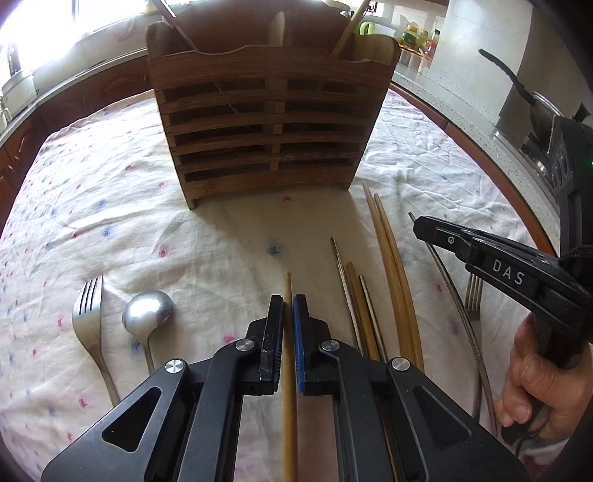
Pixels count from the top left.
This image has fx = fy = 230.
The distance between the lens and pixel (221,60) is 8.5 cm.
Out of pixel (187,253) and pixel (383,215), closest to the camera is pixel (187,253).
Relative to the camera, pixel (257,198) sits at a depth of 17.7 cm.
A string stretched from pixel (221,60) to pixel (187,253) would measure 12.0 cm.
